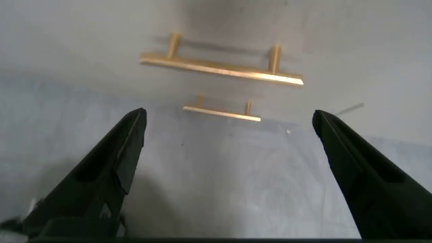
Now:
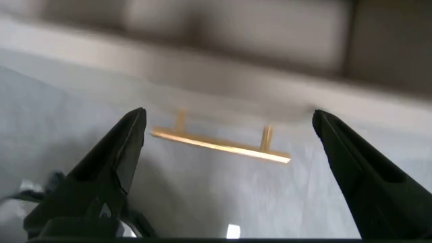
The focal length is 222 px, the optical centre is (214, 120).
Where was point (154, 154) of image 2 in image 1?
[154, 170]
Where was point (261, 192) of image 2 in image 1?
[271, 211]
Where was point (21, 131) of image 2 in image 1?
[20, 152]
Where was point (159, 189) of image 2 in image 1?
[160, 210]
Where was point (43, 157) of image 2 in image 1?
[41, 179]
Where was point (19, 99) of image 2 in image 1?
[18, 120]
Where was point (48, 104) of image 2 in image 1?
[47, 123]
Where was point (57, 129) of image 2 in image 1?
[55, 149]
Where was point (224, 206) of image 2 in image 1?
[230, 229]
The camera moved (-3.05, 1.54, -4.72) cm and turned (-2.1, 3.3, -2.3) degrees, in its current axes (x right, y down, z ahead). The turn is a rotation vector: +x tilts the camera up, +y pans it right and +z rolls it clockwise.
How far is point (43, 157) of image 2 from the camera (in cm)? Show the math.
Match in image 1: (41, 179)
Lens distortion: small
With the camera's turn undone = (41, 179) rotated by (2.1, -3.3, 2.3) degrees = (19, 166)
Shift in x = 19 − 43 = -24 px
Pixels from centre = 19 − 214 = -195 px
Depth = (focal length × move right − pixels from centre × move ahead) / shift = (222 × (-3.05) − (-195) × (-4.72)) / (-24) = (-677.1 − 920.4) / (-24) = -1597.5 / (-24) = 66.6 cm
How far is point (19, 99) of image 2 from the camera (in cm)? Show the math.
Match in image 1: (18, 120)
Lens distortion: small
With the camera's turn undone = (18, 120) rotated by (2.1, -3.3, 2.3) degrees = (-6, 103)
Shift in x = -6 − 19 = -25 px
Pixels from centre = -6 − 214 = -220 px
Depth = (focal length × move right − pixels from centre × move ahead) / shift = (222 × (-3.05) − (-220) × (-4.72)) / (-25) = (-677.1 − 1038.4) / (-25) = -1715.5 / (-25) = 68.6 cm
